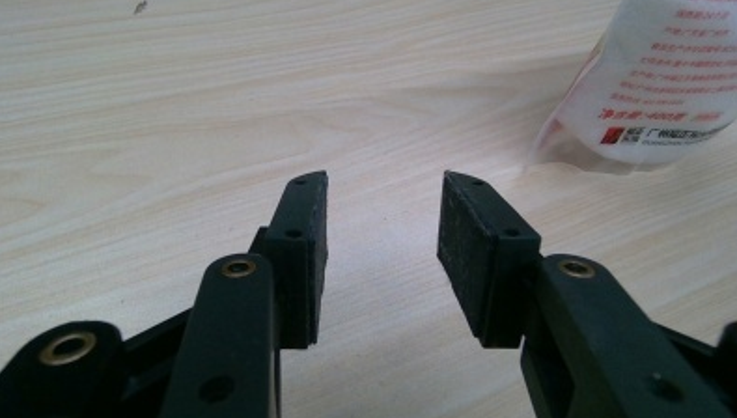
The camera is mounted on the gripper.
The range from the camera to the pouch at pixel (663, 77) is 15.6 centimeters.
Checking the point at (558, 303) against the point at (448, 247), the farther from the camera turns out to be the point at (448, 247).
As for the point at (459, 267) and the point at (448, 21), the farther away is the point at (448, 21).
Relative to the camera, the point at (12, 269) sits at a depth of 14.4 centimeters.
